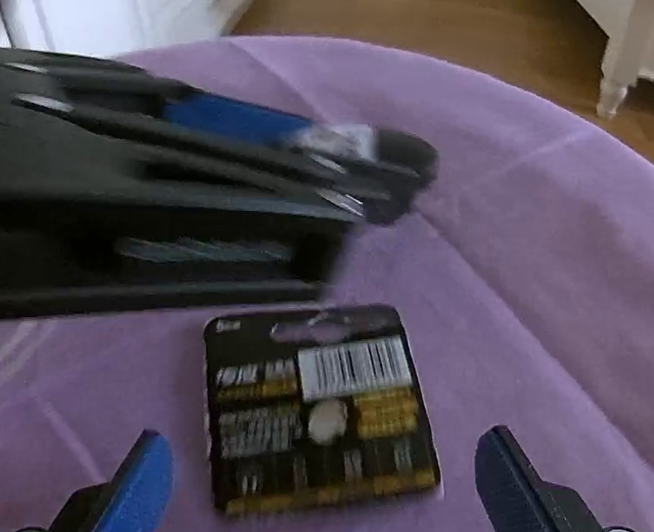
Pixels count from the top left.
Looking at this photo, would you say the spot at pixel x=624, y=240 is nearer to the camera than the spot at pixel x=148, y=397? Answer: no
Distance of the spot at pixel x=406, y=257 from the lens? Measure in centimetres. A rough figure will do. Say it as you would aloud. Answer: seventeen centimetres
The spot at pixel x=164, y=5 — depth? Measure in centimetres. A rough figure will do. Say it as you would aloud. Answer: one hundred one centimetres
I'd like to know the distance between the spot at pixel x=522, y=185 and the spot at pixel x=624, y=240. Measure in centimetres. A rough figure will do. Say it as you would aloud. Answer: four centimetres
